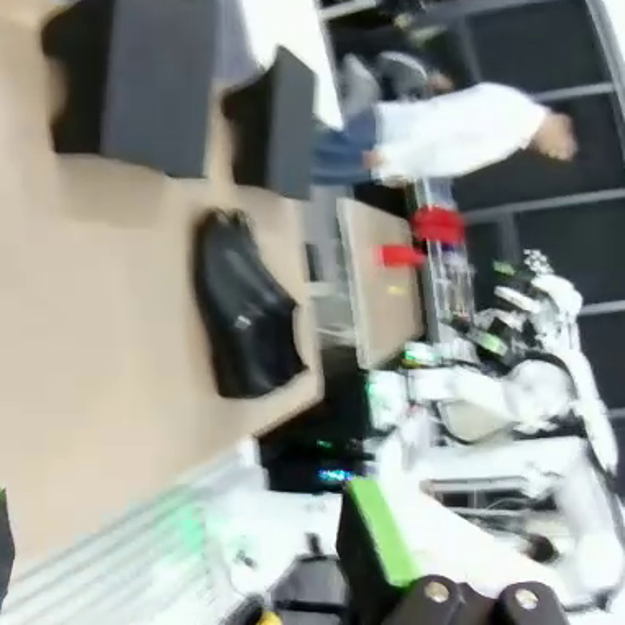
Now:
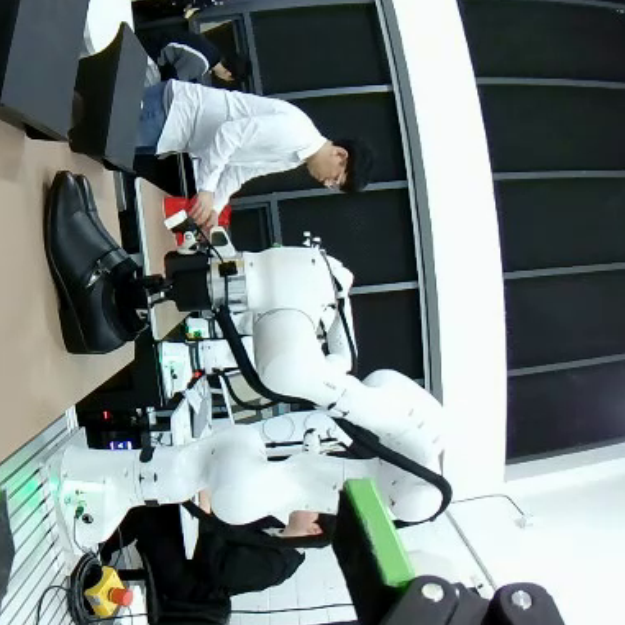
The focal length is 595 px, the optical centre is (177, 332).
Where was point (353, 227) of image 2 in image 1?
[584, 240]
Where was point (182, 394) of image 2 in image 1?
[394, 425]
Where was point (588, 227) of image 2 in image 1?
out of view
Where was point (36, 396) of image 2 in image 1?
[172, 447]
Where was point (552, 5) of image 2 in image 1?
out of view
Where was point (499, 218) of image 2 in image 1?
out of view
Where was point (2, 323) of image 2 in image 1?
[127, 376]
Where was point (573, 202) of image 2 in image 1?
out of view
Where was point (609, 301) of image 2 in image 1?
out of view
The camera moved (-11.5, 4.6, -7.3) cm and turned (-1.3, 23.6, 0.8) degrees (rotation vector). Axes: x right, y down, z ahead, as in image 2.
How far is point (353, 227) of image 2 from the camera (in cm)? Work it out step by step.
In image 1: (584, 240)
Lens distortion: too large to triangulate
Estimated depth ≈ 425.7 cm
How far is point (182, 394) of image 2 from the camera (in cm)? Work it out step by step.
In image 1: (394, 425)
Lens distortion: too large to triangulate
Estimated depth ≈ 241.4 cm
